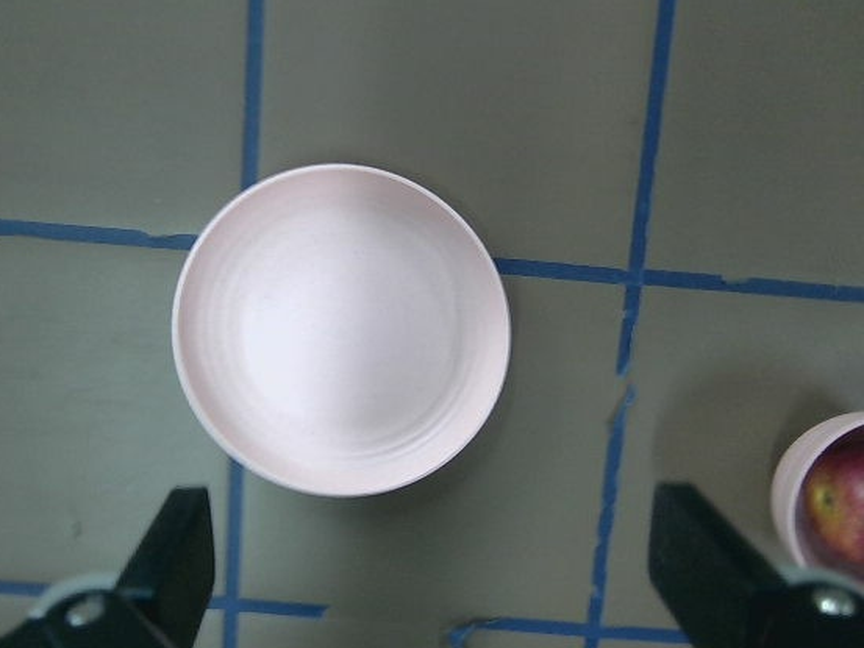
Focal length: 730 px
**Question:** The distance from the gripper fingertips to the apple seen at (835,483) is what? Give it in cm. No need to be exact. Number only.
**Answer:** 37

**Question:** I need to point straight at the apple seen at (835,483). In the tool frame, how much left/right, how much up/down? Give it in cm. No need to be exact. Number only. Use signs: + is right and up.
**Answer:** (25, -10)

